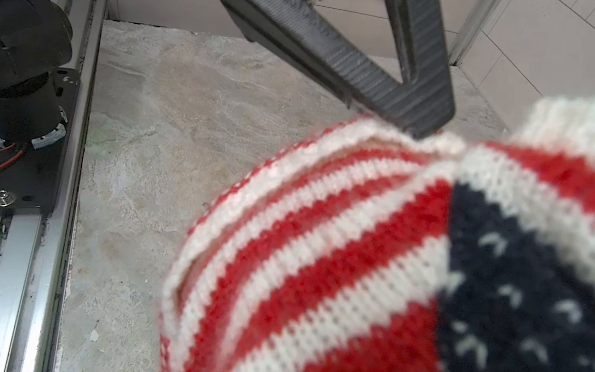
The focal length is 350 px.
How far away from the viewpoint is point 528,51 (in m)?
0.66

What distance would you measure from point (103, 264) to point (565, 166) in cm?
36.4

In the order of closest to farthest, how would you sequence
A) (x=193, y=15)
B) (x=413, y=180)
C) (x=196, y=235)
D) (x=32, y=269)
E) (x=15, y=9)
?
(x=413, y=180), (x=196, y=235), (x=15, y=9), (x=32, y=269), (x=193, y=15)

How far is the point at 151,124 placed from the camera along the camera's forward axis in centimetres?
44.9

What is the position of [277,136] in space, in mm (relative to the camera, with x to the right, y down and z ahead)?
(-27, -63, 493)

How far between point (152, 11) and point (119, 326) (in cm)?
52.3

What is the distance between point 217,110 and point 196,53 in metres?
0.13

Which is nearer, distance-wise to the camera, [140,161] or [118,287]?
[118,287]

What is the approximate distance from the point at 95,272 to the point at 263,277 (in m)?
0.32

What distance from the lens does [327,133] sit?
8.9 cm

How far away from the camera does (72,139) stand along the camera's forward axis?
403 mm

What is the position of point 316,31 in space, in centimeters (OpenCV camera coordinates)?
(0.5, -4.0, 9.6)

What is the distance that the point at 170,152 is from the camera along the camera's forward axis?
0.43m

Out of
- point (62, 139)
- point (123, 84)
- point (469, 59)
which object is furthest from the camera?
point (469, 59)

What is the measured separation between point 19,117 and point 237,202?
0.37 metres

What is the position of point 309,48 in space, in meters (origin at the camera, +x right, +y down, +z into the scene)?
(0.003, -0.036, 0.098)

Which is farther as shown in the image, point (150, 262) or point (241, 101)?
point (241, 101)

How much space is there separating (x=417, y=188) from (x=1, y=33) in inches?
13.47

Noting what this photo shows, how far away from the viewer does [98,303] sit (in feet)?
1.02

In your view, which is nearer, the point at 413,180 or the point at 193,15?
the point at 413,180

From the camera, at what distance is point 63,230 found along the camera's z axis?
0.34 meters

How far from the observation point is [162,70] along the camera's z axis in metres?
0.52

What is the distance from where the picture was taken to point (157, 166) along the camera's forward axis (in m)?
0.41
